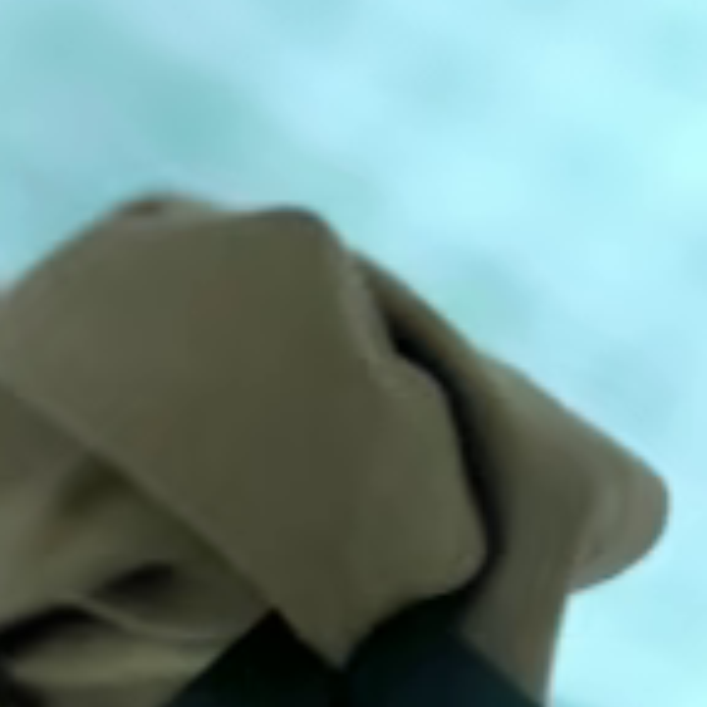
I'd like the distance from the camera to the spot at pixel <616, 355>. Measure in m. 0.502m, roughly.
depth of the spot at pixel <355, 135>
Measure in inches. 20.2in from the camera.
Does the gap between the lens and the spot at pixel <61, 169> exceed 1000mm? No.
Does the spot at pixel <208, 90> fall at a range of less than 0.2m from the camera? No.
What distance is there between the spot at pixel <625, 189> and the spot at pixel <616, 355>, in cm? I'd say 7.7cm.
